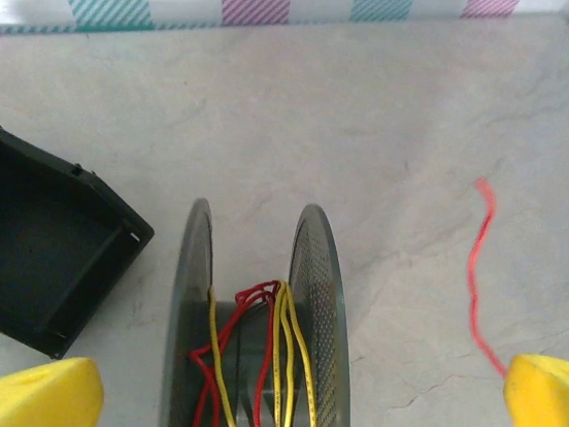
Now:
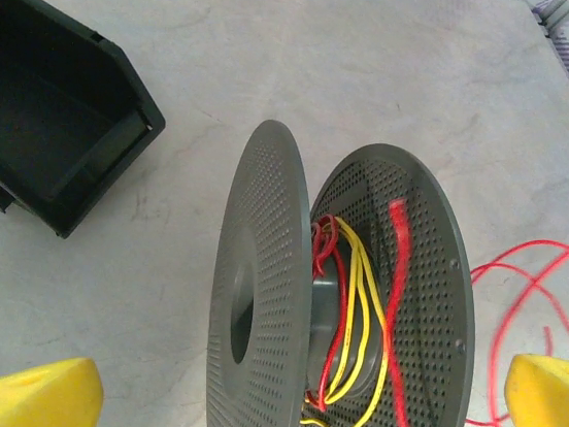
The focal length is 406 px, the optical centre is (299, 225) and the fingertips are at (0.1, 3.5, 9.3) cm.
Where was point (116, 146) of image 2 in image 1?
[104, 265]
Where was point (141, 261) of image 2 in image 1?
[137, 369]
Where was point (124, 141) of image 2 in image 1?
[113, 257]
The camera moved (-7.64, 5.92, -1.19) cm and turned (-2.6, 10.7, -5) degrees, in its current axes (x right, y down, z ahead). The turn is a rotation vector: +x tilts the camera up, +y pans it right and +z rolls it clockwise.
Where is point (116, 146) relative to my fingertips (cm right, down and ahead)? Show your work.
In image 1: (104, 265)
Lens distortion: small
With the camera's turn undone = (104, 265) rotated by (2.6, -10.7, 5) degrees = (-1, 227)
Disparity in x = -1 − 116 = -117 px
Pixels from centre = -1 − 299 = -300 px
Depth = (focal length × move right − pixels from centre × move ahead) / disparity = (406 × (-7.64) − (-300) × (-1.19)) / (-117) = (-3101.84 − 357) / (-117) = -3458.84 / (-117) = 29.6 cm
Right of the camera = (x − centre x) × depth / focal length = (116 − 299) × 29.6 / 406 = -13.3 cm
Down from the camera = (y − centre y) × depth / focal length = (146 − 225) × 29.6 / 406 = -5.8 cm
From the fingertips = (right, down, depth) − fingertips = (-13.3, -5.8, 29.6) − (0.1, 3.5, 9.3) = (-13.4, -9.3, 20.3) cm
Between the fingers? no
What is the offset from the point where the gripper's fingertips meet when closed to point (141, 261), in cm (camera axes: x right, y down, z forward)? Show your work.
In image 1: (137, 369)
Lens distortion: small
With the camera's turn undone = (137, 369) rotated by (2.6, -10.7, 5) degrees = (31, 343)
Disparity in x = 31 − 141 = -110 px
Pixels from centre = 31 − 299 = -268 px
Depth = (focal length × move right − pixels from centre × move ahead) / disparity = (406 × (-7.64) − (-268) × (-1.19)) / (-110) = (-3101.84 − 318.92) / (-110) = -3420.76 / (-110) = 31.1 cm
Right of the camera = (x − centre x) × depth / focal length = (141 − 299) × 31.1 / 406 = -12.1 cm
Down from the camera = (y − centre y) × depth / focal length = (261 − 225) × 31.1 / 406 = 2.8 cm
From the fingertips = (right, down, depth) − fingertips = (-12.1, 2.8, 31.1) − (0.1, 3.5, 9.3) = (-12.2, -0.7, 21.8) cm
Between the fingers? no
